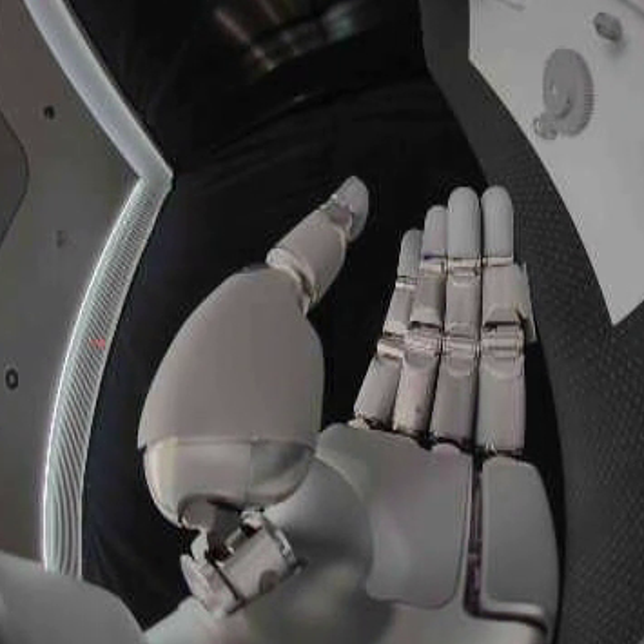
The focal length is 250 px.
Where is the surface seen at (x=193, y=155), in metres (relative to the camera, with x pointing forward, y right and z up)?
(1.711, -1.095, 1.073)

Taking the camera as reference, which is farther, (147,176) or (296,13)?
(147,176)

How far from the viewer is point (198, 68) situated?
1047mm

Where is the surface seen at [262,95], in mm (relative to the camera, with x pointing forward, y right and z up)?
(1198, -379, 1065)

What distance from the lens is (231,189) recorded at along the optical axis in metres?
1.338

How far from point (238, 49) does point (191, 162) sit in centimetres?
106.7

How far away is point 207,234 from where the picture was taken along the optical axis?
1311mm

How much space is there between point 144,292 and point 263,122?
50.06 inches

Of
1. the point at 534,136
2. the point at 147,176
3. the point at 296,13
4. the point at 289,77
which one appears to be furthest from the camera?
the point at 147,176

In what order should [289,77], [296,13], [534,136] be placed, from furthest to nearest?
1. [289,77]
2. [296,13]
3. [534,136]

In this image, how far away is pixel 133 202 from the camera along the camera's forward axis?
152.5 centimetres

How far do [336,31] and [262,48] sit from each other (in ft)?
1.317

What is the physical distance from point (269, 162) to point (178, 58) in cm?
81.6

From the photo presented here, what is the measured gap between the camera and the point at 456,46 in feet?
0.933

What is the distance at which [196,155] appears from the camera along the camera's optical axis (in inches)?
66.98

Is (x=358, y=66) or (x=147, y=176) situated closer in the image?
(x=358, y=66)

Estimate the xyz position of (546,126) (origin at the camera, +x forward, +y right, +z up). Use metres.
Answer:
(0.133, 0.201, 0.135)

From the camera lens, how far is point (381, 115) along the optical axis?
0.965 m

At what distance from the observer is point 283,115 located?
1.305m

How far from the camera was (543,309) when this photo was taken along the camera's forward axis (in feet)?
0.744

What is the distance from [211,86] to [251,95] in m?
0.274

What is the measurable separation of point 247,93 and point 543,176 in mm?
1568

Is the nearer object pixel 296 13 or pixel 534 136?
pixel 534 136
